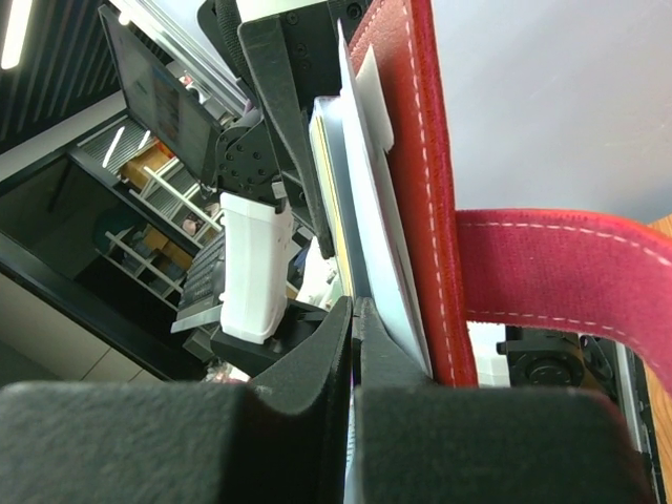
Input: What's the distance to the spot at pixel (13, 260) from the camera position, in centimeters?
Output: about 362.4 centimeters
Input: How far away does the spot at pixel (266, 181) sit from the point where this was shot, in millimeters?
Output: about 360 millimeters
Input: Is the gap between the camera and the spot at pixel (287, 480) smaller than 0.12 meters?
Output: yes
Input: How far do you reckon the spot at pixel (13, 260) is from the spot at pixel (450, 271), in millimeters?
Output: about 4300 millimeters
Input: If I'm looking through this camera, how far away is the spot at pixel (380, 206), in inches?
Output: about 4.3 inches
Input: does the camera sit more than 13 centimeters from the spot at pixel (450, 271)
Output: no
